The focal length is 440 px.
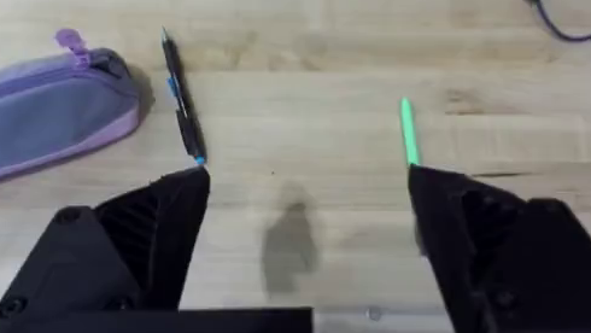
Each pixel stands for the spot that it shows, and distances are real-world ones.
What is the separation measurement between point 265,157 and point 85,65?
0.168 metres

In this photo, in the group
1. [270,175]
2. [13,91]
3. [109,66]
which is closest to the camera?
[13,91]

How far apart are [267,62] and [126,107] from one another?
139 mm

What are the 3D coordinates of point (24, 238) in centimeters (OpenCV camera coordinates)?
(-24.6, 6.5, 41.0)

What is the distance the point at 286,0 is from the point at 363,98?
13.3 cm

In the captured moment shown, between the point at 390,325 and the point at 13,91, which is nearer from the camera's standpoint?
the point at 13,91

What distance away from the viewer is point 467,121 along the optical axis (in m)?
0.409

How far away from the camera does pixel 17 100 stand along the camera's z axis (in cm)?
33.8

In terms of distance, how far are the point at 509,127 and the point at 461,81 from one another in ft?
0.202

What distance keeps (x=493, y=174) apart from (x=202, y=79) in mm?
290

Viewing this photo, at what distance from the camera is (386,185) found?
401 millimetres

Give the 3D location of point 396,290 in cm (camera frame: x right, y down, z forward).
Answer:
(8.6, 10.6, 38.3)

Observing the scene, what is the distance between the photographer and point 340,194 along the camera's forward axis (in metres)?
0.402

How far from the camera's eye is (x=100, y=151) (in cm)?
42.3

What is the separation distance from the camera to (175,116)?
42.7 cm

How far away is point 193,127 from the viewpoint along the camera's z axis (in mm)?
416

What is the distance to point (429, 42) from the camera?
0.428 m

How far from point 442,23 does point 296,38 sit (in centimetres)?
14.7

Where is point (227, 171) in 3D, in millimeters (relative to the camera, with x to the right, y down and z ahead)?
(-63, 5, 412)

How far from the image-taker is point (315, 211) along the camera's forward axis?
15.74 inches

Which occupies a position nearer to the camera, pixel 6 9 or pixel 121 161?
pixel 121 161

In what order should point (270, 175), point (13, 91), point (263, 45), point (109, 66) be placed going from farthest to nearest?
point (263, 45) → point (270, 175) → point (109, 66) → point (13, 91)
